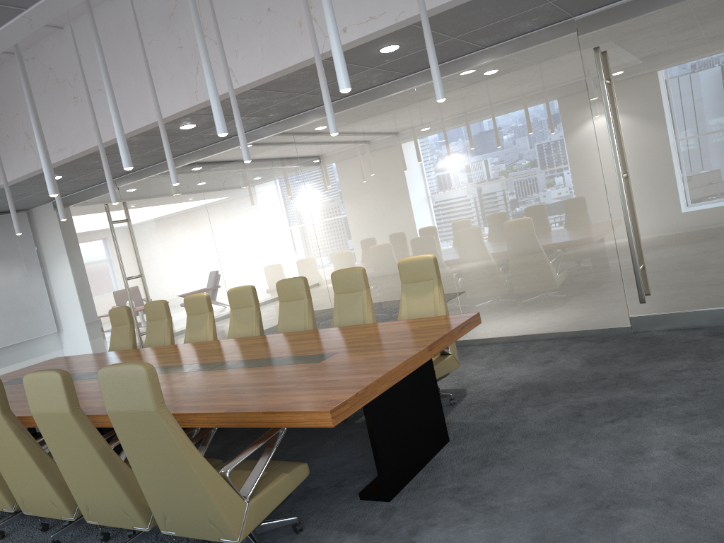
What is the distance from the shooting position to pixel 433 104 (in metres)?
7.73

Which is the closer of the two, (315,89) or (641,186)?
(641,186)

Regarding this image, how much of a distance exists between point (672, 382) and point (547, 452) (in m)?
1.55

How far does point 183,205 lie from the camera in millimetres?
10324

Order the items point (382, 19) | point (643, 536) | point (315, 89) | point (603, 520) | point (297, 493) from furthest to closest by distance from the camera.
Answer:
point (315, 89)
point (382, 19)
point (297, 493)
point (603, 520)
point (643, 536)

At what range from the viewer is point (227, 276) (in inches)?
398

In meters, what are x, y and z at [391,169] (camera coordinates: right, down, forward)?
(0.38, -1.34, 8.20)

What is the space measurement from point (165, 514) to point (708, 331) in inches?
217

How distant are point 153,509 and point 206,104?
4578mm

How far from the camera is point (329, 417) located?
350cm

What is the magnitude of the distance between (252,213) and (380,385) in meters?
6.13

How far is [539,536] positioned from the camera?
11.2 feet

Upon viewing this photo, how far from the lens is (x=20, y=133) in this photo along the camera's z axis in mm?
8647

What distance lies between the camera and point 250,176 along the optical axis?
9.46 m

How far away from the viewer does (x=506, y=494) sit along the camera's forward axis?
3.97 metres

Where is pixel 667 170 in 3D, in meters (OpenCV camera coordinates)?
(3.19, -1.05, 6.56)

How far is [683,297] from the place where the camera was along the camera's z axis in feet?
22.0

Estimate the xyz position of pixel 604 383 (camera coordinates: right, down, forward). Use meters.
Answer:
(2.16, 1.00, 5.59)

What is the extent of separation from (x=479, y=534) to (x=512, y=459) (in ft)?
3.19

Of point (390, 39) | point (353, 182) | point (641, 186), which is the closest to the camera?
point (390, 39)

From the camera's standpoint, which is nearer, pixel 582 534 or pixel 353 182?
pixel 582 534

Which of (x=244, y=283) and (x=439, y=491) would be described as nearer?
(x=439, y=491)

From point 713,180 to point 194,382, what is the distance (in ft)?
17.7
